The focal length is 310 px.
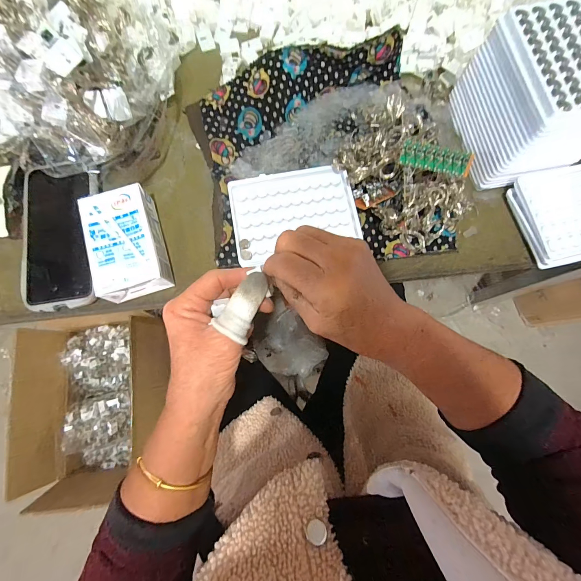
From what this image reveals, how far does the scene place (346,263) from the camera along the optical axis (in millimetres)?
202

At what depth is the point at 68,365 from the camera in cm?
83.8

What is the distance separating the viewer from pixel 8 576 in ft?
2.993

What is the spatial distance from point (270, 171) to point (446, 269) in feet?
0.746

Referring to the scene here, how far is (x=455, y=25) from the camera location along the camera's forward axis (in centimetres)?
37.1

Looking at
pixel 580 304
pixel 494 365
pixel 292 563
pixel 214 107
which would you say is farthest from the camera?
pixel 580 304

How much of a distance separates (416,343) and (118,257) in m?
0.285

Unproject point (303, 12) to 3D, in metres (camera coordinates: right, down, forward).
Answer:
(0.017, -0.351, 0.393)

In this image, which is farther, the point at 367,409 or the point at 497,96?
the point at 367,409

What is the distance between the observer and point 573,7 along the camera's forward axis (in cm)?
28.9

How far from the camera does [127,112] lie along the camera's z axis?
0.319m

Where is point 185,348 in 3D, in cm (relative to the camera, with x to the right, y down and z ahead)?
(-7.8, 4.4, 23.2)

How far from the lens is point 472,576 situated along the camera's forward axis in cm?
16.9

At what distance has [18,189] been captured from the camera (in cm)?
35.1

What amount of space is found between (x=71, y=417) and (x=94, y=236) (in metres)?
0.682

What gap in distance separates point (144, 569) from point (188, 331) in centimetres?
18.9

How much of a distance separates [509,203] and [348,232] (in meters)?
0.192

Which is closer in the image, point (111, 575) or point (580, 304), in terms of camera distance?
point (111, 575)

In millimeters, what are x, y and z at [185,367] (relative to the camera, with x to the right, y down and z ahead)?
(-78, 58, 232)

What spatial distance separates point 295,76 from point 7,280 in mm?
400

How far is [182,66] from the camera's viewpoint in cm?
40.7

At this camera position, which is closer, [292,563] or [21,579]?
[292,563]

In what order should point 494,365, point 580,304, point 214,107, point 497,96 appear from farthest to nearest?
point 580,304
point 214,107
point 497,96
point 494,365
